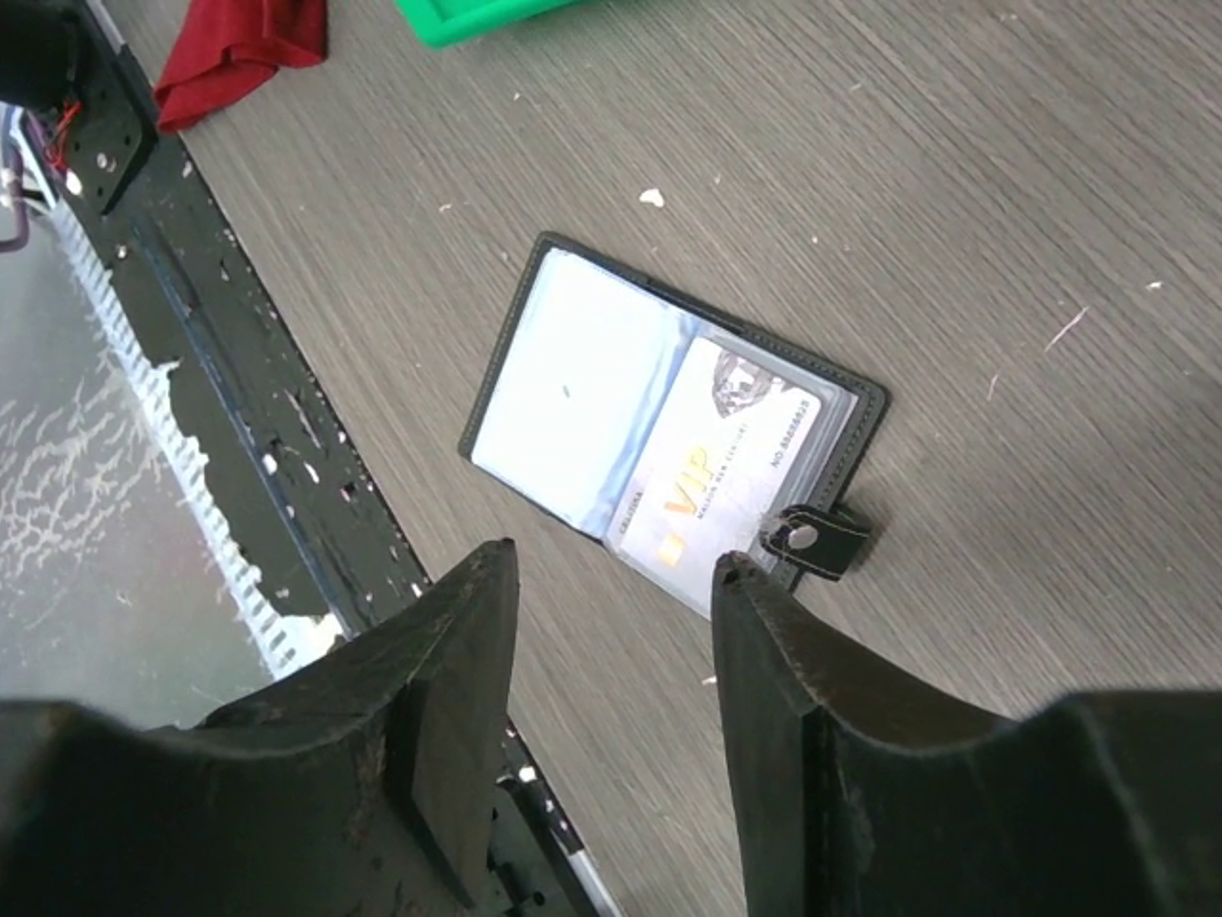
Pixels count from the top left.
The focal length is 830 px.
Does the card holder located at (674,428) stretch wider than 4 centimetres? yes
